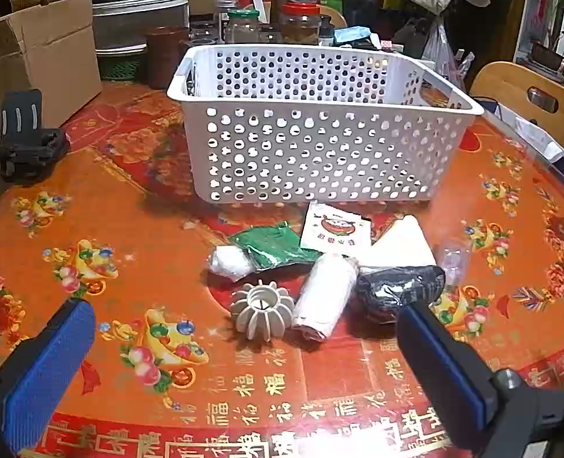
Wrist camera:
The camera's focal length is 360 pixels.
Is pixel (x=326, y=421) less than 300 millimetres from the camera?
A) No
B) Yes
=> B)
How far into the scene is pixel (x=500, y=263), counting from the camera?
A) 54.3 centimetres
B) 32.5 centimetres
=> B)
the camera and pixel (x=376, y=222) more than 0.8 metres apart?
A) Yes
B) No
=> B)
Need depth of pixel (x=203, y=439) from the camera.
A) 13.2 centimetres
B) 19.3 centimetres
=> B)
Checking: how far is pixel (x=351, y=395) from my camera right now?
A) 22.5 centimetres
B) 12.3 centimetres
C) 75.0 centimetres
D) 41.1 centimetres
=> A)
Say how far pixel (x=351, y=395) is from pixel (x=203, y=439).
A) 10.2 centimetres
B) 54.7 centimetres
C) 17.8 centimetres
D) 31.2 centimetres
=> A)
